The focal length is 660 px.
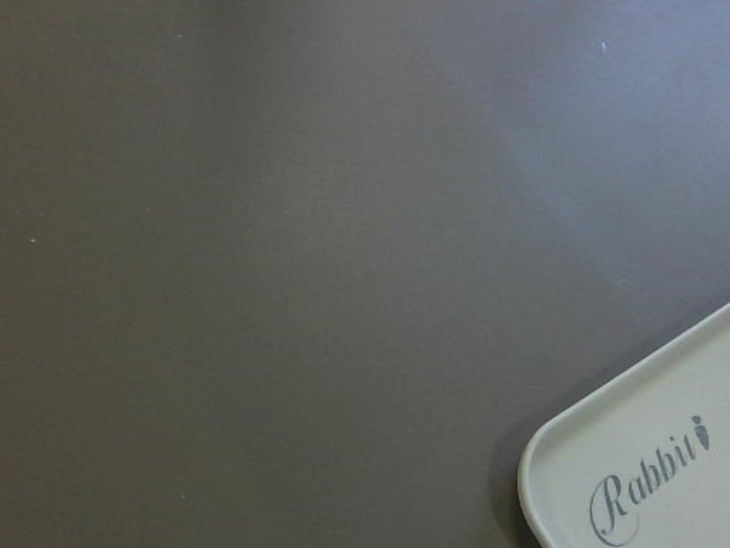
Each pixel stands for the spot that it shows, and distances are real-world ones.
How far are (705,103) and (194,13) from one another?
1.094 feet

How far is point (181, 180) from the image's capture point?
33.0 centimetres

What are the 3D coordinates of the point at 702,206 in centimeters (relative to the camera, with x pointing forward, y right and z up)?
(39.8, 20.6, 4.2)

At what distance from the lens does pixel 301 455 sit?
0.912 ft

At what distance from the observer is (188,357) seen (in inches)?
11.38

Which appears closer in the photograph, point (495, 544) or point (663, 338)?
point (495, 544)

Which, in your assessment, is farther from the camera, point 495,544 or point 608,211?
point 608,211

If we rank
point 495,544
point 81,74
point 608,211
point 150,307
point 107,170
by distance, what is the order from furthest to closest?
point 608,211
point 81,74
point 107,170
point 150,307
point 495,544

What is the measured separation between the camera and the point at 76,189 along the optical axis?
1.039 feet

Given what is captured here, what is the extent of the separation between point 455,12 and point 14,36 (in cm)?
25.5

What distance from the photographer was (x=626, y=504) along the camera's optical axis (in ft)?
0.967

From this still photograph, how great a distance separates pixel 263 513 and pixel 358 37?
277 millimetres

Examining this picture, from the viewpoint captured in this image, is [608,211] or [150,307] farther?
[608,211]

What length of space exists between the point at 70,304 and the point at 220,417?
81 millimetres

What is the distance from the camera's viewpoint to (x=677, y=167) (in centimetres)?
40.9

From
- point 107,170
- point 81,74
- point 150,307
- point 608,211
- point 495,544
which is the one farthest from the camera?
point 608,211

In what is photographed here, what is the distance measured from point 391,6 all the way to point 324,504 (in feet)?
1.000

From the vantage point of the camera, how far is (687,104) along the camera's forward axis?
440mm

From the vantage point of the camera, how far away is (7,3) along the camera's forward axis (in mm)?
360

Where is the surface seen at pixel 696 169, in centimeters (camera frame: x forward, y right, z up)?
(41.3, 21.0, 6.6)

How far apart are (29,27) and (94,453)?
0.228 m

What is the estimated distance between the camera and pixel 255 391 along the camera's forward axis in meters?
0.288

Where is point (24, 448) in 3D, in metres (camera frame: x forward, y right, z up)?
(0.259, -0.130, -0.067)
